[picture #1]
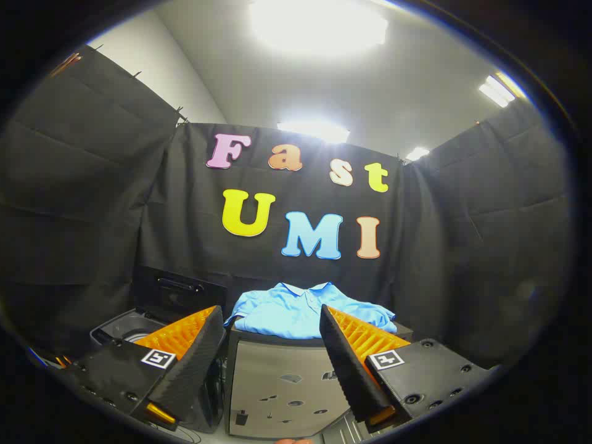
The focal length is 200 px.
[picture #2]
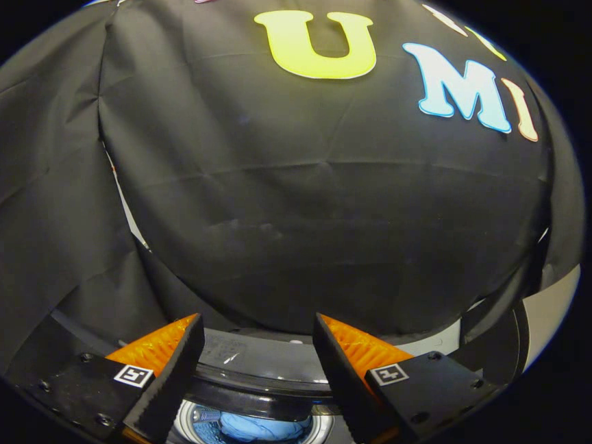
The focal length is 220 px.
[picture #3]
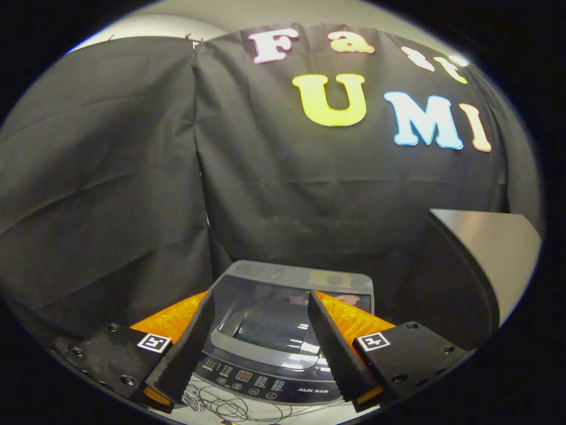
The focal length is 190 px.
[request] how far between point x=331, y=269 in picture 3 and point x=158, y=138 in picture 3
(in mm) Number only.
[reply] 1073
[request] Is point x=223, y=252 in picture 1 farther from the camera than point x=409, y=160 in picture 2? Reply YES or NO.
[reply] YES
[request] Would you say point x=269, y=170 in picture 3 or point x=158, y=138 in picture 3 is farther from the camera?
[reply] point x=269, y=170 in picture 3
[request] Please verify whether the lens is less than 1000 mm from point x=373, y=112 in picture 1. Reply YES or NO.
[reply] NO
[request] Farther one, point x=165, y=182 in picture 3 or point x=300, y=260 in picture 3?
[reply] point x=300, y=260 in picture 3
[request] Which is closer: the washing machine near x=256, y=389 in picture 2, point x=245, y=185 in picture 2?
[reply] washing machine near x=256, y=389 in picture 2
